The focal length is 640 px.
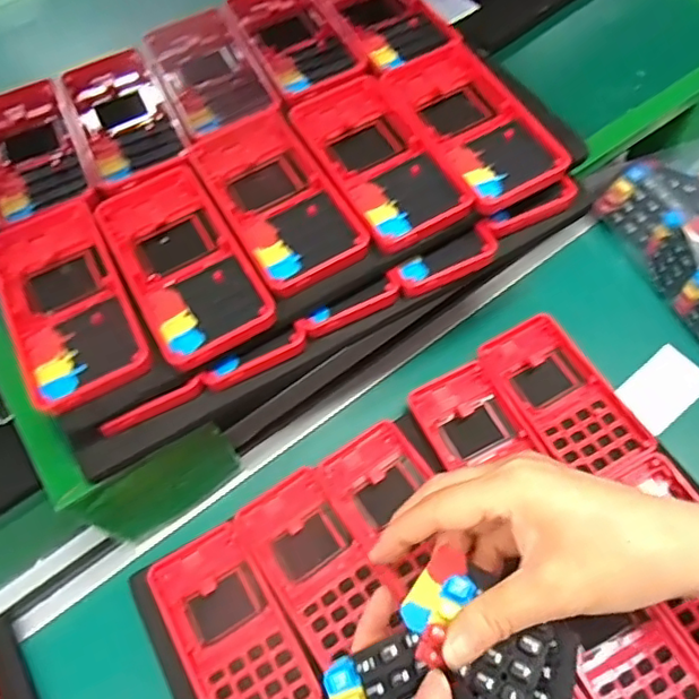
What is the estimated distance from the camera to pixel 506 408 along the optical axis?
1.442 feet

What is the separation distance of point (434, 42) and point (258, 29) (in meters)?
0.129

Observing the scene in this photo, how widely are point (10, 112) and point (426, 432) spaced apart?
1.170 ft

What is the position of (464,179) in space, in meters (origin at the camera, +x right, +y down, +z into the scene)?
(0.066, -0.098, 0.369)

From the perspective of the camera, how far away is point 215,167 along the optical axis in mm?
392

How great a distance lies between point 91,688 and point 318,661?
511 mm

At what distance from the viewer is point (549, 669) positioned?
29.4 cm

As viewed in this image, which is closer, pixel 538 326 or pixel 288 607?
pixel 288 607

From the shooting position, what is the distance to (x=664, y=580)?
0.268 meters

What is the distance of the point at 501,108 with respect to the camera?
0.398 meters

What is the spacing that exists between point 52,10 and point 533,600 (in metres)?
0.706

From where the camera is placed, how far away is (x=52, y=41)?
2.171 feet

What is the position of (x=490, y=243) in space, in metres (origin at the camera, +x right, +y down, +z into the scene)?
(0.083, -0.062, 0.375)

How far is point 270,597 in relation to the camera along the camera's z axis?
15.21 inches

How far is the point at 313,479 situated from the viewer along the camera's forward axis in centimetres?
42.1

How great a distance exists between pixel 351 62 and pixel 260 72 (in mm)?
62

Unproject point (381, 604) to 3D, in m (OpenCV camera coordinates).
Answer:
(0.017, 0.131, 0.327)

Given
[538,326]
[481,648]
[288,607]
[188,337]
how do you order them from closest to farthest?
[481,648] → [188,337] → [288,607] → [538,326]

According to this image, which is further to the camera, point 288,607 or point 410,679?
point 288,607

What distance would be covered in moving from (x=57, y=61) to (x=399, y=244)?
0.522 meters

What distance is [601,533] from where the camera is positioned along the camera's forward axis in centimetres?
27.7

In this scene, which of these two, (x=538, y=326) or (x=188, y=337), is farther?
(x=538, y=326)

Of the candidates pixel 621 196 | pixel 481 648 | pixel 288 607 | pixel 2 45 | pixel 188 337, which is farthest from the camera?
pixel 2 45
